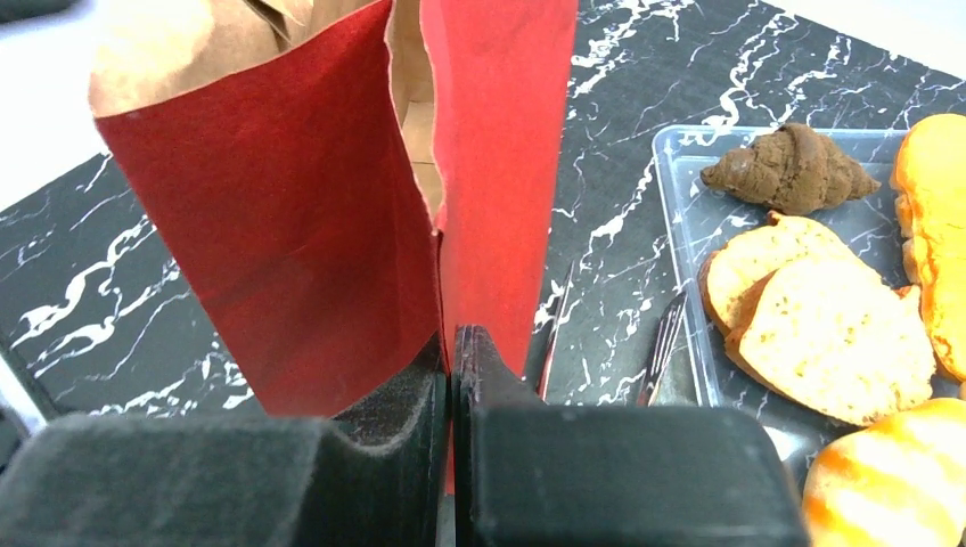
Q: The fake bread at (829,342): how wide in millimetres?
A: 111 millimeters
